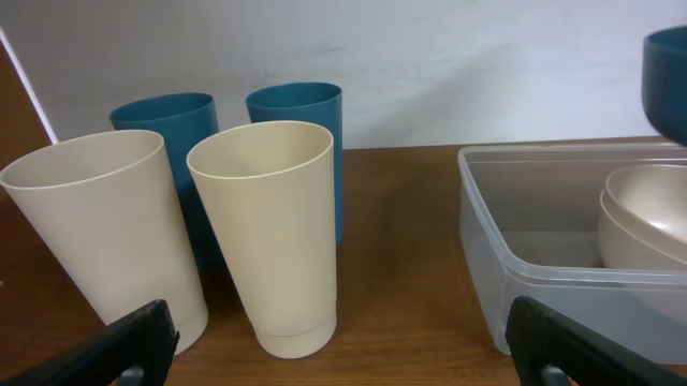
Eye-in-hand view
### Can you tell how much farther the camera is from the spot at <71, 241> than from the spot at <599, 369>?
~14.1 cm.

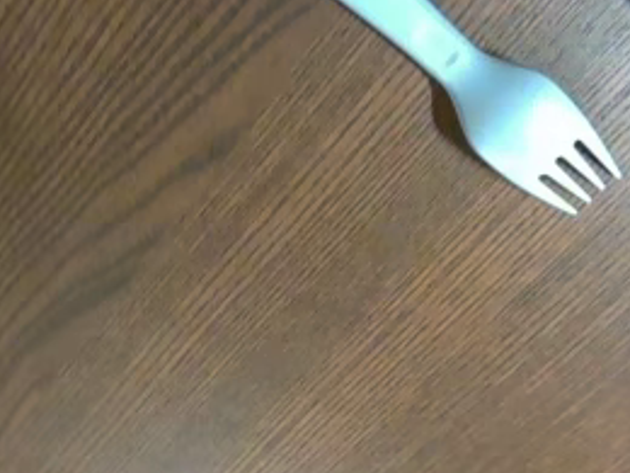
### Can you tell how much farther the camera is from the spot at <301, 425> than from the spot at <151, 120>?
~5.1 cm.

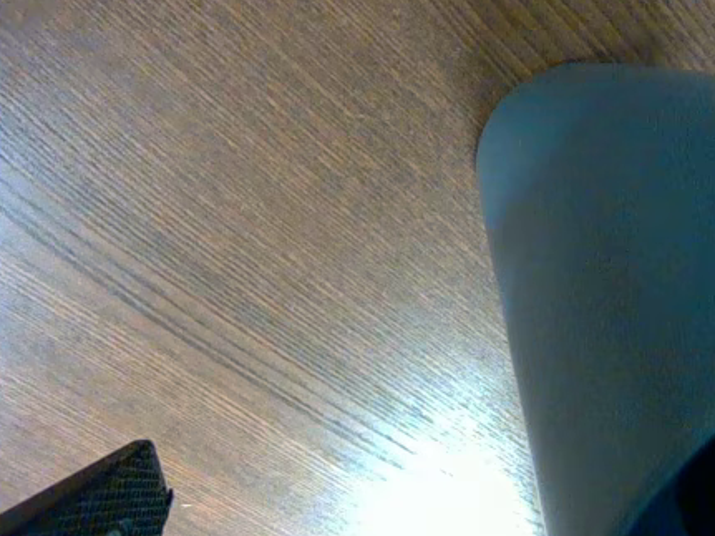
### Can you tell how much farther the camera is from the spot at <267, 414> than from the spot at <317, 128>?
~5.1 cm.

